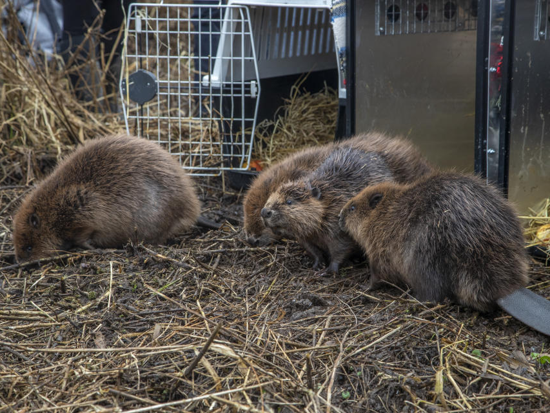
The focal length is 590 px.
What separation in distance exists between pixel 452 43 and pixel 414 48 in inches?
12.4

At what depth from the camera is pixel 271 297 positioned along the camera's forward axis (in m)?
3.00

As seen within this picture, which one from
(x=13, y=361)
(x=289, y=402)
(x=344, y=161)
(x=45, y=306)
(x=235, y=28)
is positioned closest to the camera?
(x=289, y=402)

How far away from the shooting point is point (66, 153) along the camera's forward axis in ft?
16.8

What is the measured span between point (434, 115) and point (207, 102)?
228 cm

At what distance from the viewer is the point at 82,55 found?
7.20 m

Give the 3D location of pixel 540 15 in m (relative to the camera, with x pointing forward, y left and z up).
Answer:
(3.42, -1.54, 1.11)

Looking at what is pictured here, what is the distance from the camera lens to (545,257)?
3.40 meters

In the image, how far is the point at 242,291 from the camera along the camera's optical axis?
309cm

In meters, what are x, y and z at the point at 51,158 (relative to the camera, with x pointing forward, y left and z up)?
(5.06, 1.90, 0.41)

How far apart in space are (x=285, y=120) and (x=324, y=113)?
1.26 feet

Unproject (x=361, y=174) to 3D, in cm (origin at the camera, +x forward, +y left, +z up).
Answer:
(356, -52, 19)

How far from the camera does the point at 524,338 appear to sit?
2.57 metres

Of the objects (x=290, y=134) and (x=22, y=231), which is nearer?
(x=22, y=231)

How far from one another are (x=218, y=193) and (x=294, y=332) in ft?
8.14

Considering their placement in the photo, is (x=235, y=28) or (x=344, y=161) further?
(x=235, y=28)

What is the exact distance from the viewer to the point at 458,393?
215 centimetres

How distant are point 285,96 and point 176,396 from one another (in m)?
3.93

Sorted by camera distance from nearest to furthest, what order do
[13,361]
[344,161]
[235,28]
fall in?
[13,361] → [344,161] → [235,28]

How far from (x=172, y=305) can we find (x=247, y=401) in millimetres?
950

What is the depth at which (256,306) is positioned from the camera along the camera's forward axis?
2894 millimetres

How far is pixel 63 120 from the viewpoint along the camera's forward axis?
513 cm

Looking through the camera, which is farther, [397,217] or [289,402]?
[397,217]
